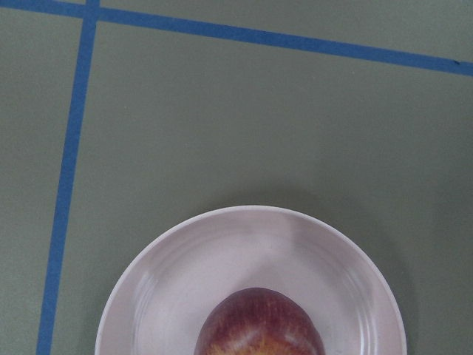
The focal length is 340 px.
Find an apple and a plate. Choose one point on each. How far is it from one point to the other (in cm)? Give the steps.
Apple: at (259, 325), depth ≈ 19.6 cm
Plate: at (185, 266), depth ≈ 23.7 cm
Difference across the image ≈ 5.4 cm
Depth difference = 23.7 − 19.6 = 4.1 cm
Total distance = √(difference across the image² + depth difference²) = √(5.4² + 4.1²) = 6.8 cm
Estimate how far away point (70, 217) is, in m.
0.246
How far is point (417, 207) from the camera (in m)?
0.250
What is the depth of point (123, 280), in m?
0.216
